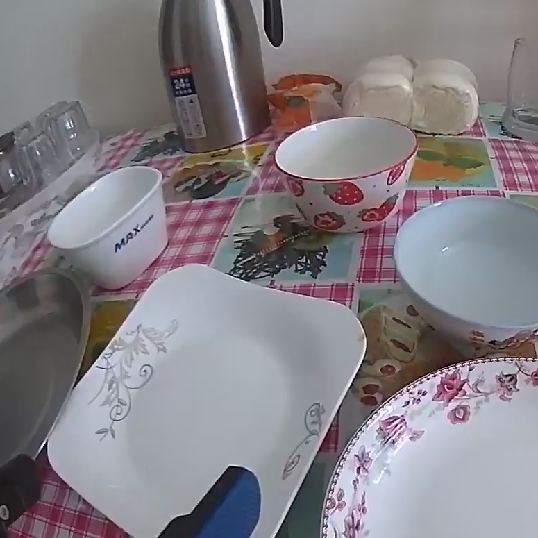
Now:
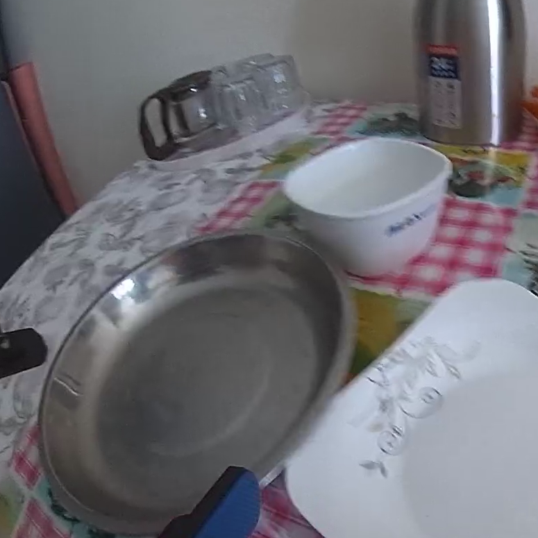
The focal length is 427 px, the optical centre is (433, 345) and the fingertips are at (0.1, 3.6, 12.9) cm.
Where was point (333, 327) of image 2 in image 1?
[84, 335]
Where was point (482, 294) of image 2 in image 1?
[176, 281]
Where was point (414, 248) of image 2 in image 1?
[149, 255]
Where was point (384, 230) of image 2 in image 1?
[112, 249]
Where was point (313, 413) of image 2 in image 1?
[64, 402]
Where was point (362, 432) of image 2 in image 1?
[97, 408]
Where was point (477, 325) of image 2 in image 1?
[174, 307]
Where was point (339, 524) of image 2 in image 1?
[83, 480]
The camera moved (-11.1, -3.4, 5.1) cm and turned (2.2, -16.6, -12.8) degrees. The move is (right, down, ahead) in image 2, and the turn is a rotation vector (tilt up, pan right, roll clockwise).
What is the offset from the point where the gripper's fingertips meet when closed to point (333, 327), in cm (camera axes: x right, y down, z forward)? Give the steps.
Match in image 1: (84, 335)
Lens distortion: too large to triangulate
Depth ≈ 24.7 cm
Right of the camera = (x − centre x) × depth ÷ focal length = (333 − 433) × 24.7 ÷ 427 = -5.8 cm
Down from the camera = (y − centre y) × depth ÷ focal length = (327 − 345) × 24.7 ÷ 427 = -1.0 cm
Offset = (right, down, depth) − fingertips = (-5.8, -1.0, 24.7) − (0.1, 3.6, 12.9) = (-5.9, -4.6, 11.8) cm
Would the fingertips close on that exact spot? no
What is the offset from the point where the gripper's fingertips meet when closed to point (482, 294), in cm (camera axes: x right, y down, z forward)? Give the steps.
Match in image 1: (176, 281)
Lens distortion: too large to triangulate
Depth ≈ 24.0 cm
Right of the camera = (x − centre x) × depth ÷ focal length = (482 − 433) × 24.0 ÷ 427 = 2.8 cm
Down from the camera = (y − centre y) × depth ÷ focal length = (294 − 345) × 24.0 ÷ 427 = -2.9 cm
Offset = (right, down, depth) − fingertips = (2.8, -2.9, 24.0) − (0.1, 3.6, 12.9) = (2.7, -6.5, 11.1) cm
Would the fingertips close on that exact spot? no
